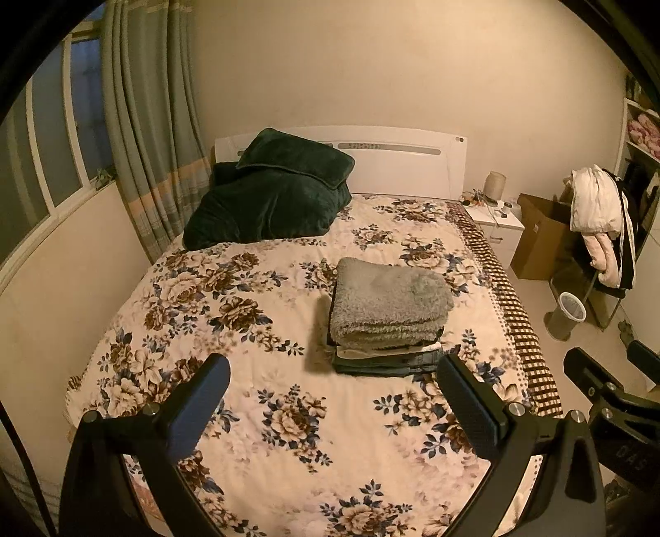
Q: Range to the surface at (167, 190)? (in m) Answer in JSON.
A: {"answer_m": 1.25}
Q: Which is closer to the camera if you compare the surface at (224, 145) and the surface at (123, 324)? Answer in JSON.
A: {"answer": "surface at (123, 324)"}
Q: which is nearer, the surface at (242, 172) or the surface at (298, 402)
Answer in JSON.
A: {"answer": "surface at (298, 402)"}
Q: how far between the surface at (274, 242) and the surface at (242, 172)
(in m) Answer in JSON.
A: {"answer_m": 0.58}
